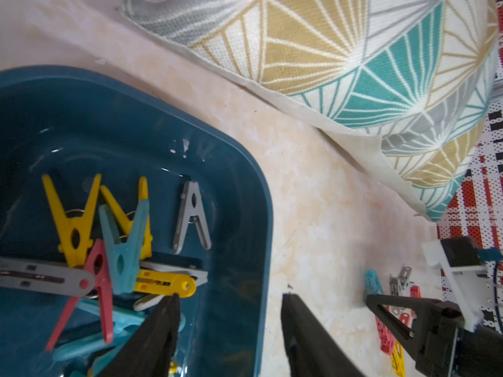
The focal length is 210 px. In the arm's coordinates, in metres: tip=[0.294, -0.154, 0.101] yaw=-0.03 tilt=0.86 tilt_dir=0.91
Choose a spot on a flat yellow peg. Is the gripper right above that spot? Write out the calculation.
Flat yellow peg: at (164, 284)
Spot straight below the gripper: (181, 281)
Gap right in the image ~ -0.009 m
Gap up in the image ~ -0.001 m
Image right, in the arm's axes = (cos(yaw), sin(yaw)) = (cos(-0.03), sin(-0.03)) = (1.000, -0.030)
Image up, in the arm's axes = (-sin(yaw), cos(yaw)) = (0.030, 1.000)
Move = gap right * image right + gap up * image up = -0.009 * (1.000, -0.030) + (-0.001) * (0.030, 1.000) = (-0.009, -0.001) m
Target = tip + move = (0.294, -0.154) + (-0.009, -0.001) = (0.285, -0.155) m
Distance to move = sqrt((-0.009)**2 + (-0.001)**2) = 0.009 m
Lined up (within 0.02 m)? 0.009 < 0.02, so yes
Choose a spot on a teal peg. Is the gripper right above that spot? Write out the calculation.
Teal peg: at (124, 248)
Spot straight below the gripper: (181, 281)
Gap right in the image ~ -0.036 m
Gap up in the image ~ 0.022 m
Image right, in the arm's axes = (cos(yaw), sin(yaw)) = (cos(-0.03), sin(-0.03)) = (1.000, -0.030)
Image up, in the arm's axes = (-sin(yaw), cos(yaw)) = (0.030, 1.000)
Move = gap right * image right + gap up * image up = -0.036 * (1.000, -0.030) + 0.022 * (0.030, 1.000) = (-0.035, 0.023) m
Target = tip + move = (0.294, -0.154) + (-0.035, 0.023) = (0.259, -0.131) m
Distance to move = sqrt((-0.035)**2 + 0.023**2) = 0.042 m
Lined up (within 0.02 m)? 0.042 >= 0.02, so no
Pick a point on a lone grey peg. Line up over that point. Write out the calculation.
Lone grey peg: at (192, 219)
Spot straight below the gripper: (181, 281)
Gap right in the image ~ 0.019 m
Gap up in the image ~ 0.041 m
Image right, in the arm's axes = (cos(yaw), sin(yaw)) = (cos(-0.03), sin(-0.03)) = (1.000, -0.030)
Image up, in the arm's axes = (-sin(yaw), cos(yaw)) = (0.030, 1.000)
Move = gap right * image right + gap up * image up = 0.019 * (1.000, -0.030) + 0.041 * (0.030, 1.000) = (0.020, 0.040) m
Target = tip + move = (0.294, -0.154) + (0.020, 0.040) = (0.314, -0.114) m
Distance to move = sqrt(0.020**2 + 0.040**2) = 0.045 m
Lined up before the move (within 0.02 m)? 0.045 >= 0.02, so no
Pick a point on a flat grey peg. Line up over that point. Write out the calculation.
Flat grey peg: at (32, 275)
Spot straight below the gripper: (181, 281)
Gap right in the image ~ -0.078 m
Gap up in the image ~ 0.011 m
Image right, in the arm's axes = (cos(yaw), sin(yaw)) = (cos(-0.03), sin(-0.03)) = (1.000, -0.030)
Image up, in the arm's axes = (-sin(yaw), cos(yaw)) = (0.030, 1.000)
Move = gap right * image right + gap up * image up = -0.078 * (1.000, -0.030) + 0.011 * (0.030, 1.000) = (-0.078, 0.013) m
Target = tip + move = (0.294, -0.154) + (-0.078, 0.013) = (0.216, -0.141) m
Distance to move = sqrt((-0.078)**2 + 0.013**2) = 0.079 m
Lined up before the move (within 0.02 m)? 0.079 >= 0.02, so no
